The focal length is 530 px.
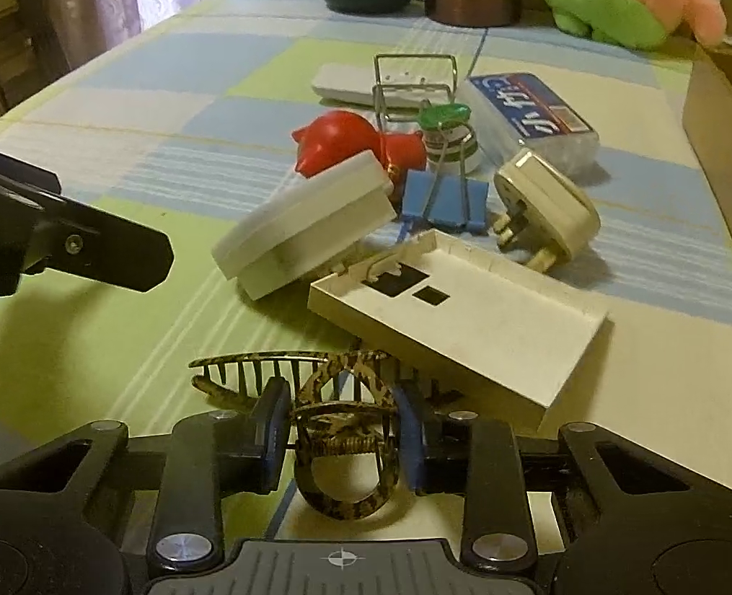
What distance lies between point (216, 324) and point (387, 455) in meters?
0.110

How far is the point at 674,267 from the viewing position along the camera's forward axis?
0.759 feet

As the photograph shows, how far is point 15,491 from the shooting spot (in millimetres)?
60

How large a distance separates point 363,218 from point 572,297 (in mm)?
87

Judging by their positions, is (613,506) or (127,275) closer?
(613,506)

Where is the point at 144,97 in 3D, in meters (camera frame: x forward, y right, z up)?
(0.392, -0.180, 0.162)

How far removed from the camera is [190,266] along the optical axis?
0.791ft

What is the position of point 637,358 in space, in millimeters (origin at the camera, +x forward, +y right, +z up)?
(194, 107, -25)

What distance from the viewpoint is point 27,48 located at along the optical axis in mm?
1721

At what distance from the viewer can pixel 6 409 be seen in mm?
178

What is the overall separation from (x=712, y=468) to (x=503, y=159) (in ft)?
0.639

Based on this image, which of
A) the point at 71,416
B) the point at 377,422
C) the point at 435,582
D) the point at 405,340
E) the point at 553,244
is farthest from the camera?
the point at 553,244

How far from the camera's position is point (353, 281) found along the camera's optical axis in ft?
0.644

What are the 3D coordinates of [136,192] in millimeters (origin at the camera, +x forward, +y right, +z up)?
(288, -132, 59)

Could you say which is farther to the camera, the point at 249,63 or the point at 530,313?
the point at 249,63

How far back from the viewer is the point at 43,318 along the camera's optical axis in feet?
0.703

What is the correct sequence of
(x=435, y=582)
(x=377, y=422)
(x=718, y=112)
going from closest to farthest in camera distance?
1. (x=435, y=582)
2. (x=377, y=422)
3. (x=718, y=112)

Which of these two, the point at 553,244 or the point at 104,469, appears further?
the point at 553,244

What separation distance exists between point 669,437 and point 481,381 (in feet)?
0.279

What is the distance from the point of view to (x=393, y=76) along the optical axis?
0.359m

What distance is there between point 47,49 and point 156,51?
1.854 m

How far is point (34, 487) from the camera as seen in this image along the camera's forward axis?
0.227 ft

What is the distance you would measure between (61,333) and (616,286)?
0.805ft
